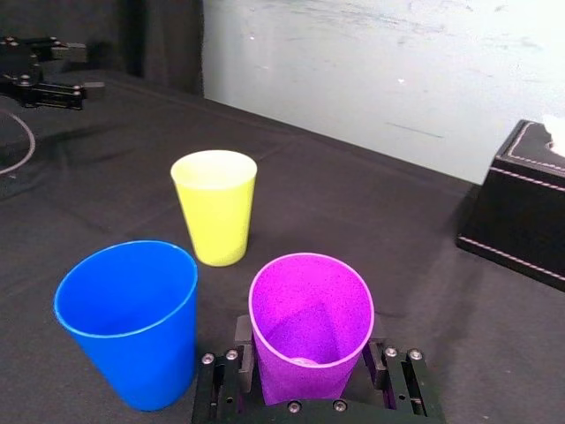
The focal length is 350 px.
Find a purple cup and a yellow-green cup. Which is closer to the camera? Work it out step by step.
Purple cup: at (309, 328), depth ≈ 19.7 cm
Yellow-green cup: at (214, 207), depth ≈ 25.0 cm
Compare the depths: 19.7 < 25.0
Answer: purple cup
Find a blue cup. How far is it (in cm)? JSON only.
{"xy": [131, 322], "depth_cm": 21.2}
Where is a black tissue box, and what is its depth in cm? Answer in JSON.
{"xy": [526, 203], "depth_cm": 27.6}
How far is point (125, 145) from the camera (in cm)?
48.0
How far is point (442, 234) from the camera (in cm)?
34.8
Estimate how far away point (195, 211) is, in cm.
25.6
